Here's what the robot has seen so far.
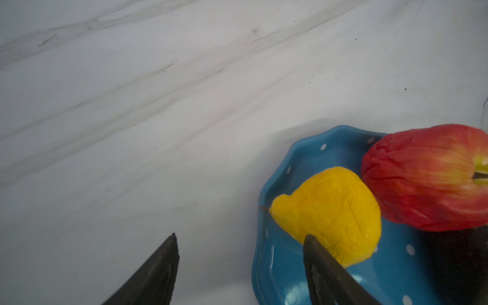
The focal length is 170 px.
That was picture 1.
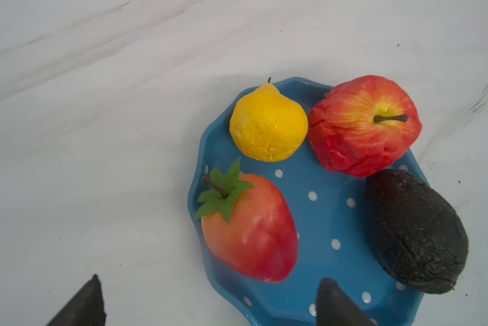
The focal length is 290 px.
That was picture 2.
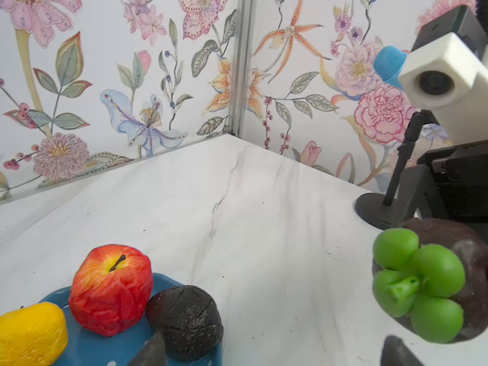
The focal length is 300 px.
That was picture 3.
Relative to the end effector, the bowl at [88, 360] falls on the left.
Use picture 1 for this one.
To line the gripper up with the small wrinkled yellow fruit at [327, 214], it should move 4.7 cm to the right and 1.6 cm up.
